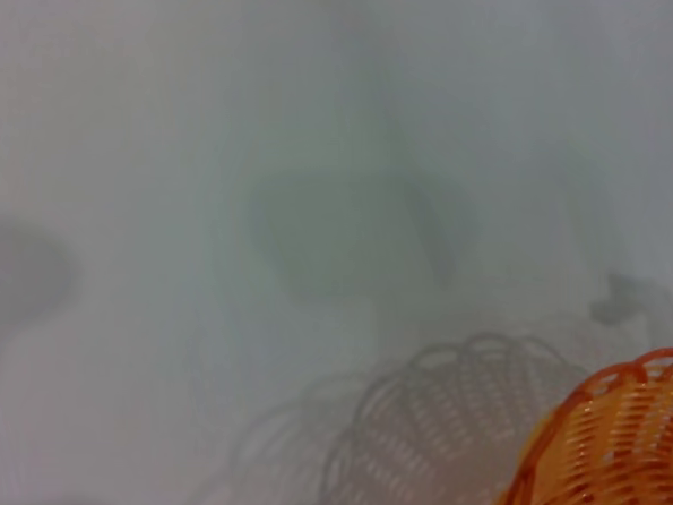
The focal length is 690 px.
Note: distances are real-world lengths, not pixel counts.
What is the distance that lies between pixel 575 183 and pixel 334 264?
156 mm

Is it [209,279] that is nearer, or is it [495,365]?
[209,279]

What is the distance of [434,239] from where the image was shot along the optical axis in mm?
272

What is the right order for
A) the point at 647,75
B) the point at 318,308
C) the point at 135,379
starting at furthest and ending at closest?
the point at 647,75 > the point at 318,308 > the point at 135,379

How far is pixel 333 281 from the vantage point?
23.7 cm

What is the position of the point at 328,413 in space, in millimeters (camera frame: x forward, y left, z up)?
(220, 3, -52)

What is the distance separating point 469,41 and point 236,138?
0.146 meters

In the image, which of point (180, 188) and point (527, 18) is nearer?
point (180, 188)

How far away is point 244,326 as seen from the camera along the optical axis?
0.698ft

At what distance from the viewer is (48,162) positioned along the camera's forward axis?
195 mm

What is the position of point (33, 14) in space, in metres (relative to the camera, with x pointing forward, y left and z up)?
(0.207, 0.090, 0.071)

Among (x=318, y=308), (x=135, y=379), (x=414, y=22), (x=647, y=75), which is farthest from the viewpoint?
(x=647, y=75)

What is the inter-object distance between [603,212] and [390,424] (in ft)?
0.578

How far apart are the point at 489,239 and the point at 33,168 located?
0.585ft

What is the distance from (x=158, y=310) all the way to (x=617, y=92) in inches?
11.75

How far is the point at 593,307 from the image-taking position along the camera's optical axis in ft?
1.034

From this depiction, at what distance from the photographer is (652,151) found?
0.389m

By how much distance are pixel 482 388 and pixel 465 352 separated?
15mm

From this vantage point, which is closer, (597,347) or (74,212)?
(74,212)

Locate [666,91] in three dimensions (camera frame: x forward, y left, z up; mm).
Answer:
(422, -198, 97)

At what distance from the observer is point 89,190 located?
0.653 ft

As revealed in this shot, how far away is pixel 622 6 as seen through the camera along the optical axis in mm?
424

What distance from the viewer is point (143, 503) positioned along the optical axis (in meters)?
0.180
